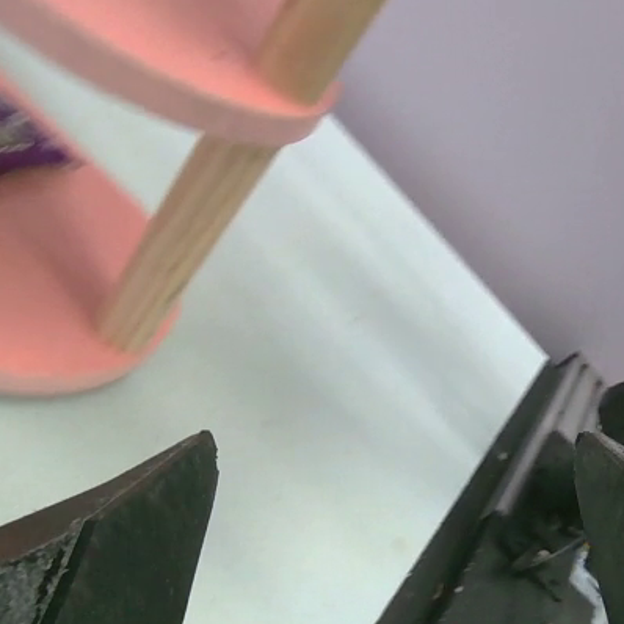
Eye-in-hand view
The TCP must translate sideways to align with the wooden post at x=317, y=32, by 2.7 cm to the left.
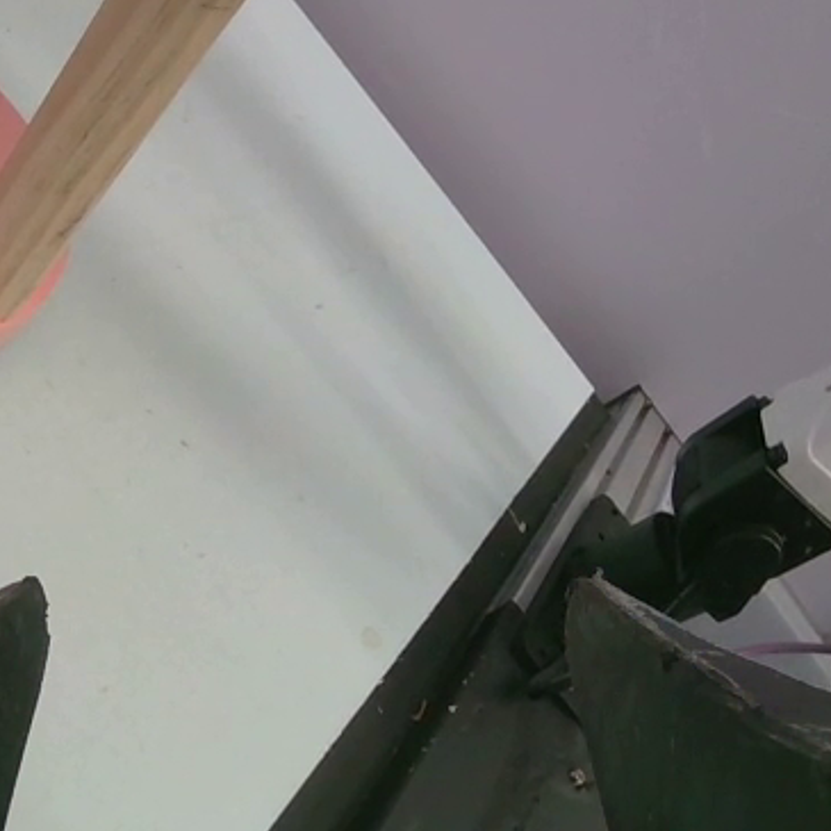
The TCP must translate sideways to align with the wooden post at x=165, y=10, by 3.6 cm to the left.
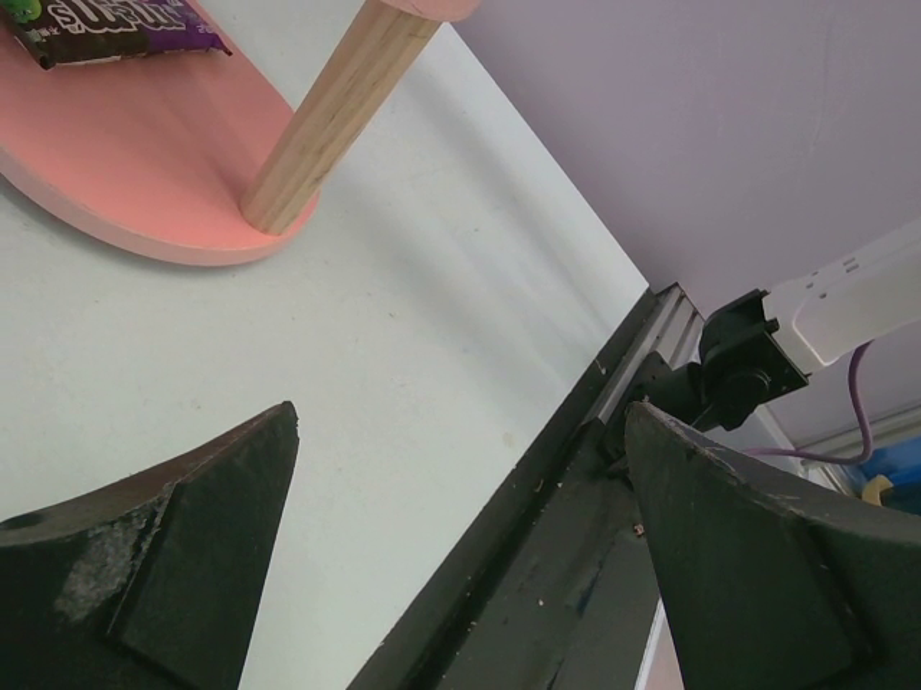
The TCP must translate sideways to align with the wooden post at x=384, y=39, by 3.0 cm to the left.
